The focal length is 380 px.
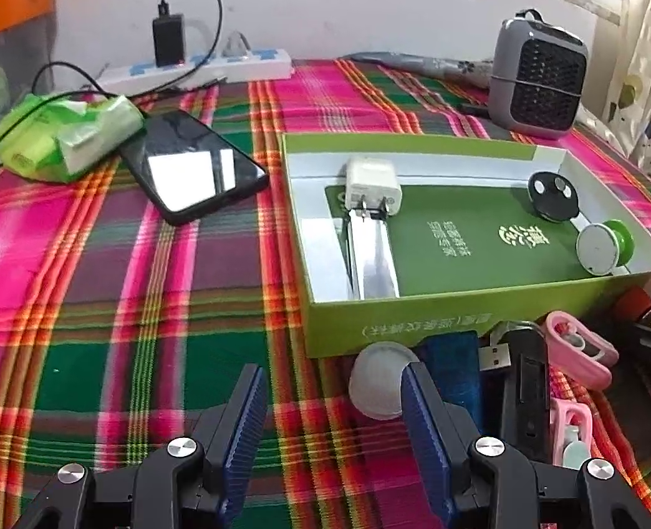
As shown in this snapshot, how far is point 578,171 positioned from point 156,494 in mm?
337

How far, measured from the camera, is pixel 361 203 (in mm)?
224

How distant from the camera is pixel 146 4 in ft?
1.420

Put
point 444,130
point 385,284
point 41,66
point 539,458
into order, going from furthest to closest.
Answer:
point 41,66 → point 444,130 → point 385,284 → point 539,458

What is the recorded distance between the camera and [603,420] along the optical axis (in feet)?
0.454

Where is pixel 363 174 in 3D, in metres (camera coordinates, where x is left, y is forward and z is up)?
(-0.023, 0.226, 0.054)

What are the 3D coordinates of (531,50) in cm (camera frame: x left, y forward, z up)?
(-20.7, 30.6, 21.9)

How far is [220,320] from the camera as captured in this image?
0.563ft

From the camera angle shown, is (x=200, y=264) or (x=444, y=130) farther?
(x=444, y=130)

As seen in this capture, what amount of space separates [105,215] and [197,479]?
0.689 feet

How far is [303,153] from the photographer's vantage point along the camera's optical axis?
24.8 centimetres

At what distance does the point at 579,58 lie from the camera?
305 mm

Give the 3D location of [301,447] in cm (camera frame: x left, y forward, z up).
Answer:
(0.9, 13.2, -6.8)

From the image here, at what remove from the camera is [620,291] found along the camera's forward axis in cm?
16.7

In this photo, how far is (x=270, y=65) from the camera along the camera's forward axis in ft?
1.386

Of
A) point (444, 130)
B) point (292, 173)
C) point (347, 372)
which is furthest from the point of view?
point (444, 130)

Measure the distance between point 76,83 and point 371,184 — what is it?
0.568m

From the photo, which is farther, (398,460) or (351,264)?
(351,264)

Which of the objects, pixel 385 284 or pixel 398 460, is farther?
pixel 385 284

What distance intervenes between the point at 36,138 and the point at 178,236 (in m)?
0.174

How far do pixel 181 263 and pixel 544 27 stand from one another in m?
0.404

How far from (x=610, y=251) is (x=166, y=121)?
35.8 cm

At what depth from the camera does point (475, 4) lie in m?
0.495
